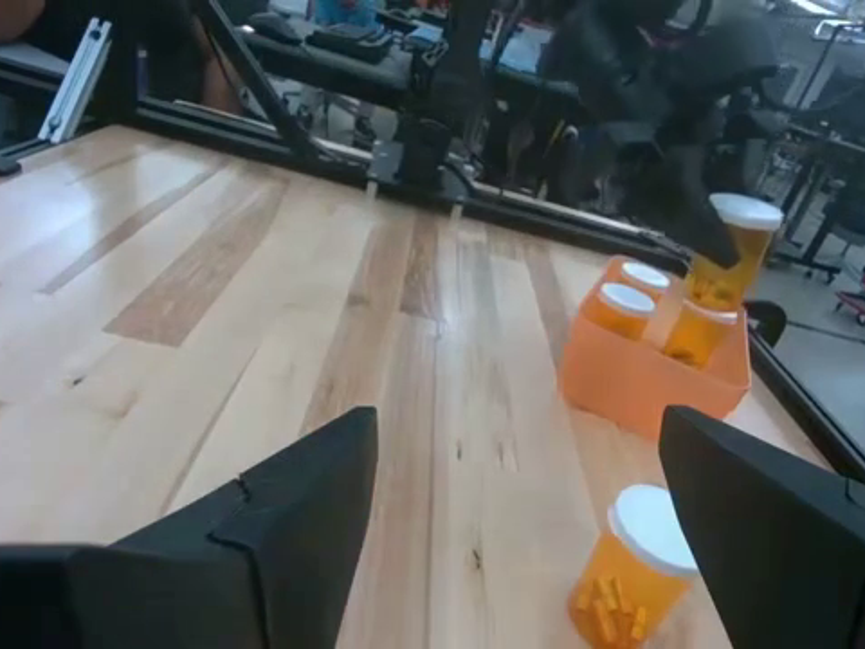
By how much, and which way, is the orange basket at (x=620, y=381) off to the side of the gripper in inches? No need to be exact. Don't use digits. four inches right
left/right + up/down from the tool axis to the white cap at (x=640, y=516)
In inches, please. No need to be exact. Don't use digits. three inches right, then four inches down
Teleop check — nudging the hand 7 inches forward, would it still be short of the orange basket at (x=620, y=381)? yes
